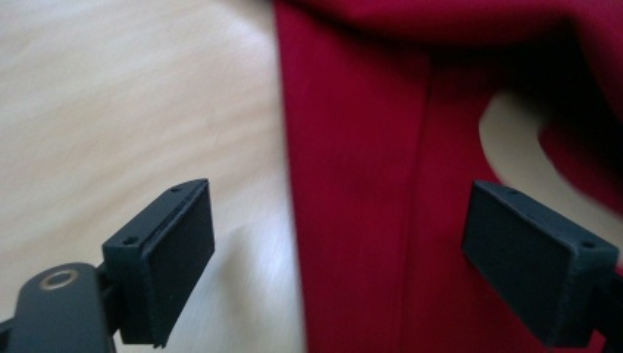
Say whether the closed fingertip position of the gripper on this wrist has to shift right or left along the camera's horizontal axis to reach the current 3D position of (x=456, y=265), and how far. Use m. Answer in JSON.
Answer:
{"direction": "right", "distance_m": 0.032}

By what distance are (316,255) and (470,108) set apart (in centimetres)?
8.4

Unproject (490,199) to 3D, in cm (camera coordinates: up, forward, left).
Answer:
(-0.6, 8.2, -4.6)

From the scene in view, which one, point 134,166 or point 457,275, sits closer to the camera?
point 457,275

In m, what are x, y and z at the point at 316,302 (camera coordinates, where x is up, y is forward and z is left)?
(-0.034, 0.088, -0.001)

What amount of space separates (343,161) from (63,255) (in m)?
0.104

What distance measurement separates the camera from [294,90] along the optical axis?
0.134 meters

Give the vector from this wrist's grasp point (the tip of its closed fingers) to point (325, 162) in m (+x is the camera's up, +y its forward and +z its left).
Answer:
(0.012, -0.004, 0.005)

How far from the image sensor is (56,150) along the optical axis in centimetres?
13.6

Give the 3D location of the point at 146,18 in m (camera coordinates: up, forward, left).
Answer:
(0.088, 0.176, 0.092)

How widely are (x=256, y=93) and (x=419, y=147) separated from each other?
7.4 cm

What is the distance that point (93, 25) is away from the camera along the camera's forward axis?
17.7 centimetres

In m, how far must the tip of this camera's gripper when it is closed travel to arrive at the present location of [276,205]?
0.022

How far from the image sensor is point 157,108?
0.143 m

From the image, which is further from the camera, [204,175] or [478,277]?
[204,175]

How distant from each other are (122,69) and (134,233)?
128 mm

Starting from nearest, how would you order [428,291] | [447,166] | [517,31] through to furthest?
[428,291] < [447,166] < [517,31]

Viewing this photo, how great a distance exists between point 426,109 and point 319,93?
0.044 metres

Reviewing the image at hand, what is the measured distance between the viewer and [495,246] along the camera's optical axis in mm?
81

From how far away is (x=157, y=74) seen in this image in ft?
0.505

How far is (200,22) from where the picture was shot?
170 mm

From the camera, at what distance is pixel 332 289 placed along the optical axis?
0.291 feet

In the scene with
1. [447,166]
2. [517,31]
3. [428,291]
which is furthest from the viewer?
[517,31]

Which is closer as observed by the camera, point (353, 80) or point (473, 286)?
point (473, 286)

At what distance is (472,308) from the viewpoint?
0.282 feet

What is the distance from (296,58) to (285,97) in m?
0.026

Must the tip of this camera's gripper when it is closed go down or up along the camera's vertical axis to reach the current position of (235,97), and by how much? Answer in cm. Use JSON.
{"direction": "up", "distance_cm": 4.3}
